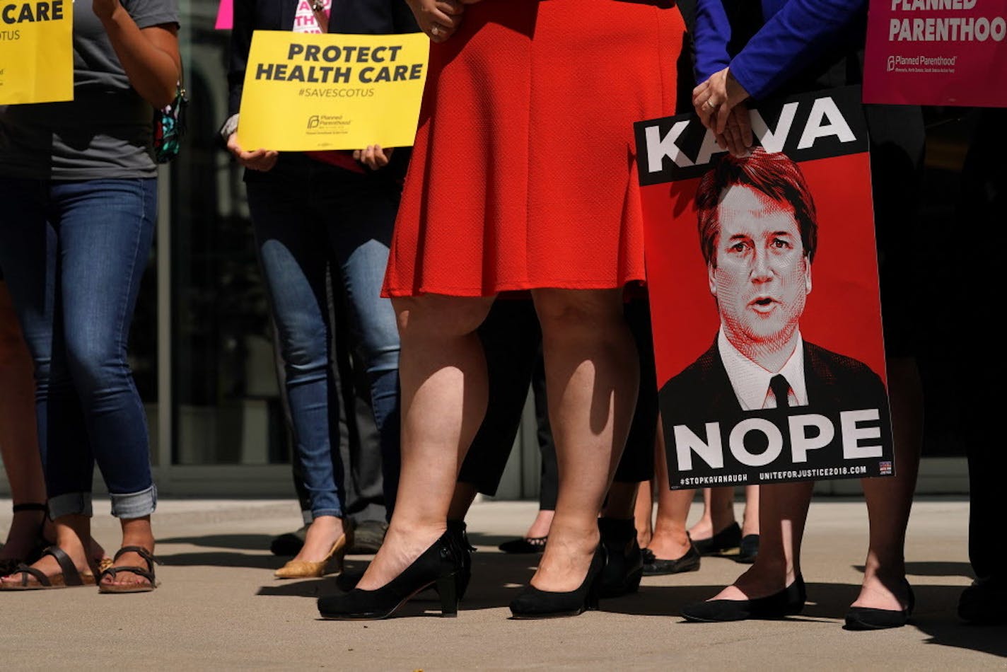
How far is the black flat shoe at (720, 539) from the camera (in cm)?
928.1
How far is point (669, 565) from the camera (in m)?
8.14
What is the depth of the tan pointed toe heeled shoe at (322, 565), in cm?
793.7
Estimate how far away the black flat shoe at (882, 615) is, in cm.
564.5
